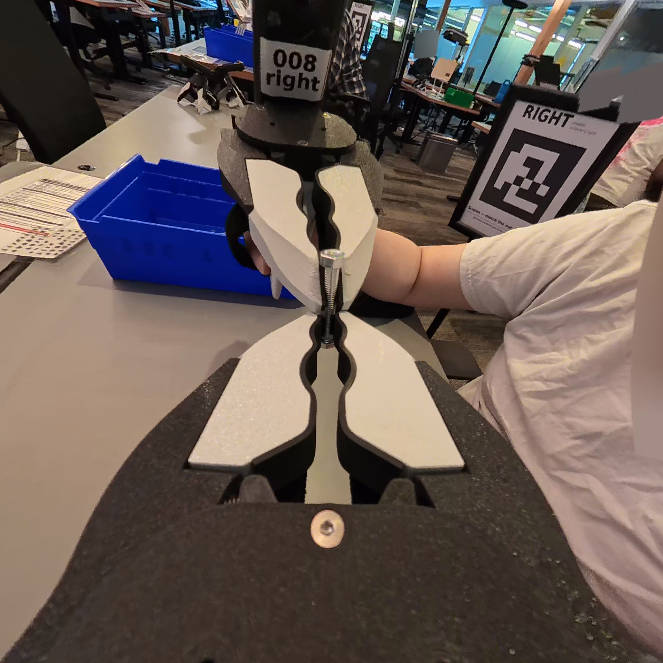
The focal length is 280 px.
Q1. the point at (220, 33) vs the point at (346, 498), which is further away
Reply in plain English.
A1. When the point at (220, 33) and the point at (346, 498) are compared by camera distance, the farther is the point at (220, 33).

Q2. Determine whether the point at (77, 587) is positioned farther from the camera than the point at (271, 366). Answer yes or no.
A2. no

Q3. Please tell me the depth of the point at (471, 492) as seen from the camera. Reply in plain English.
A3. From the lens, the point at (471, 492) is about 59 mm away.

Q4. Compute the depth of the point at (94, 456) in camera coordinates. Reply in plain English.
A4. Seen from the camera, the point at (94, 456) lies at a depth of 250 mm.

Q5. I want to know how far the point at (424, 571) is from the camera. Reply in plain English.
A5. The camera sees the point at (424, 571) at a depth of 45 mm.

Q6. So how far is the point at (94, 456) from the point at (424, 571)? Reply in plain English.
A6. The segment joining the point at (94, 456) and the point at (424, 571) has a length of 315 mm.

Q7. Straight-line distance, the point at (271, 366) to the point at (77, 587)? Reply in plain English.
A7. The 3D distance between the point at (271, 366) and the point at (77, 587) comes to 60 mm.

